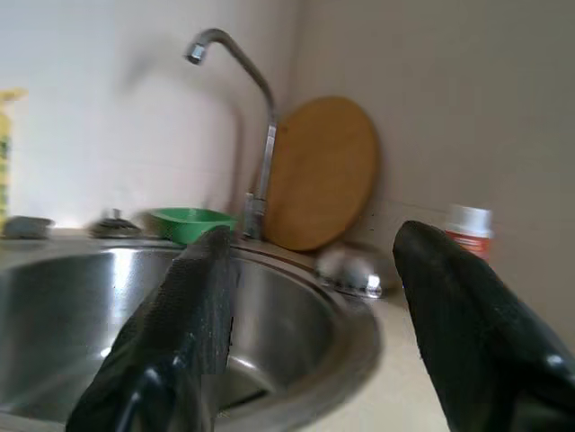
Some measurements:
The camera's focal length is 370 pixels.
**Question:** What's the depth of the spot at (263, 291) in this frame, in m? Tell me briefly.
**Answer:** The spot at (263, 291) lies at roughly 0.532 m from the camera.

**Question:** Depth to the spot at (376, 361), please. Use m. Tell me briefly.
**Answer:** Seen from the camera, the spot at (376, 361) lies at a depth of 0.292 m.

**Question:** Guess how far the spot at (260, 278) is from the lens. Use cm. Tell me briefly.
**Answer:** The z-distance from the camera to the spot at (260, 278) is 54.1 cm.

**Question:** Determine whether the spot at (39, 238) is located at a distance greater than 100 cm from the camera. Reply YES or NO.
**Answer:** NO.

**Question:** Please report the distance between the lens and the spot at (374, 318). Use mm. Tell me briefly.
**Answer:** The distance from the camera to the spot at (374, 318) is 387 mm.

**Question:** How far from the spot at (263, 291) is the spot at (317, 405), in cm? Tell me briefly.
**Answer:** Going straight from the spot at (317, 405) to the spot at (263, 291) covers 31.0 cm.

